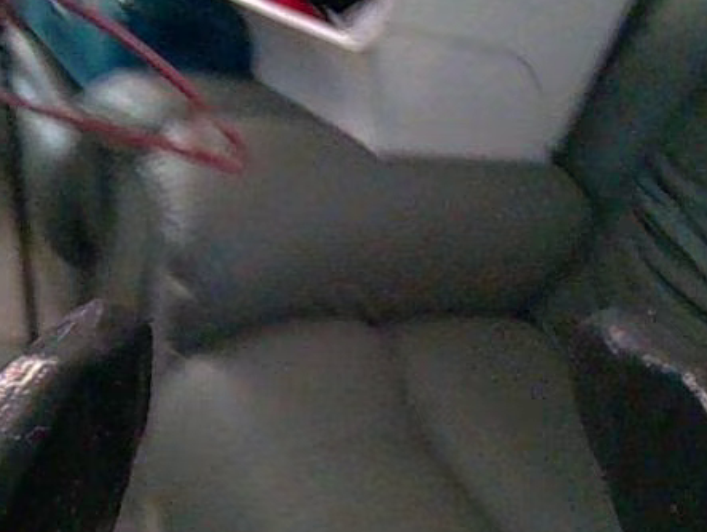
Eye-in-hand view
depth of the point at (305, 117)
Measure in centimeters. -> ~74.5 cm
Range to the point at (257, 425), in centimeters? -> ~52.4 cm
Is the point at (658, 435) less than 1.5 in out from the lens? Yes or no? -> No
